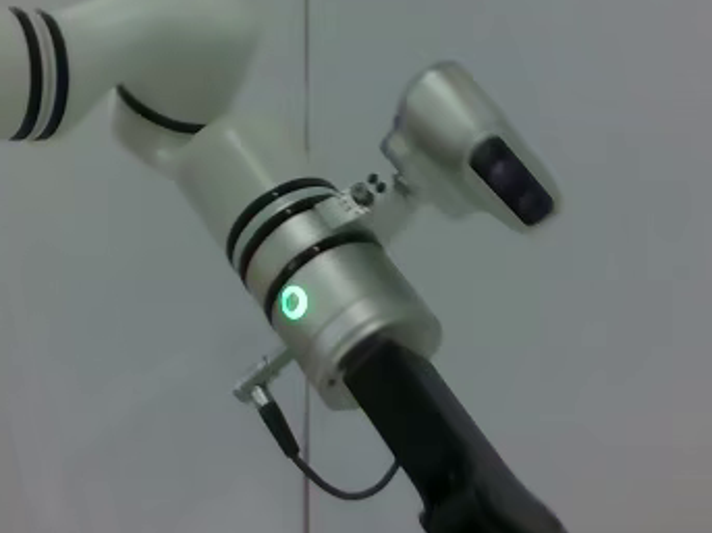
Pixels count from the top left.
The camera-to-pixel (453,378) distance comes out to 81.1 centimetres.
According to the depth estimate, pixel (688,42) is 81.0 centimetres from the camera.
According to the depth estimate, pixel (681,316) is 83.0 centimetres from the camera.
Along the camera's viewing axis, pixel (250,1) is 76.0 centimetres out.
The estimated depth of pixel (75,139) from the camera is 75.9 centimetres.
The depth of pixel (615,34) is 80.1 centimetres.
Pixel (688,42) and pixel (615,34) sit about 4.8 centimetres from each other.
